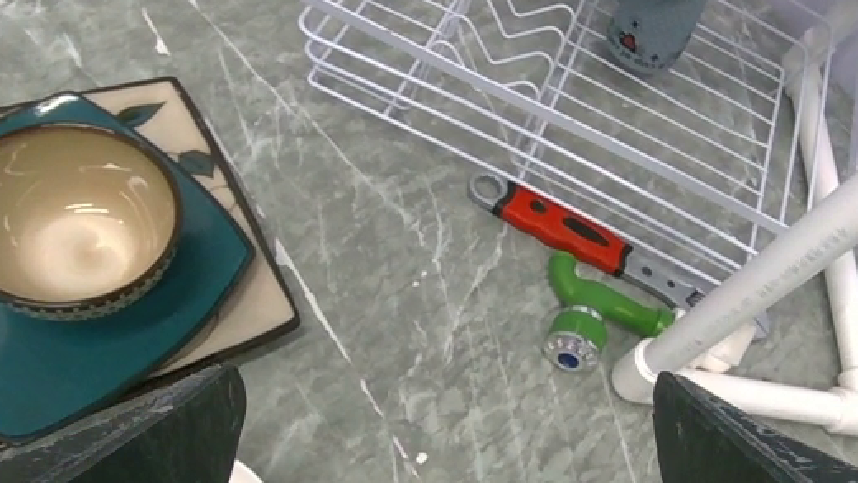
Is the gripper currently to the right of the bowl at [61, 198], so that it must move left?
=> yep
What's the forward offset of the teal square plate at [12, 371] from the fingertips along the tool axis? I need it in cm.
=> Estimated 12.3 cm.
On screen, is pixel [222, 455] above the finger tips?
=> Nope.
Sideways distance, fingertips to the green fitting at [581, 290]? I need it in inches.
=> That's 3.1 in right.
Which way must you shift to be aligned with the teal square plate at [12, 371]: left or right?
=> My answer: left.
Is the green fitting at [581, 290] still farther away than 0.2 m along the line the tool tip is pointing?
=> yep
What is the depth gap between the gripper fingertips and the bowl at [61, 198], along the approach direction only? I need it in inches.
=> 8.4 in forward.
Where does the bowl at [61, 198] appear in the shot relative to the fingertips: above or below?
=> In the shot, the bowl at [61, 198] is above the fingertips.
